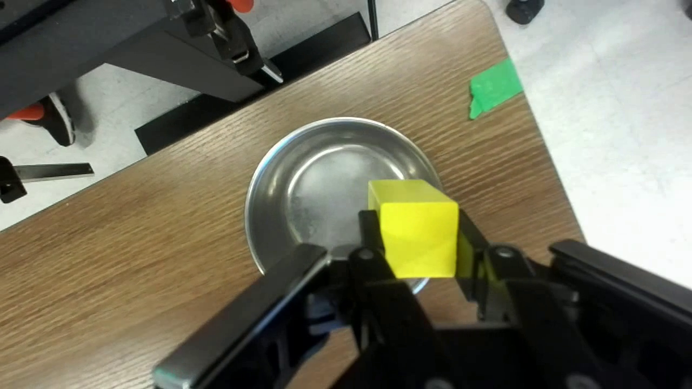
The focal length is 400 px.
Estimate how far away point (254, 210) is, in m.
0.238
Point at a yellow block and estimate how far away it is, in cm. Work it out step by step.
Pixel: (417, 211)
Edges: (380, 229), (457, 229)
Span in the image = 457 - 380 = 77 px
True span ≈ 3.0 cm
Depth = focal length · true span / span in the image = 400 · 3.0 / 77 = 15.6 cm
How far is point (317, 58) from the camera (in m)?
0.900
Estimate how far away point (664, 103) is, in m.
0.889
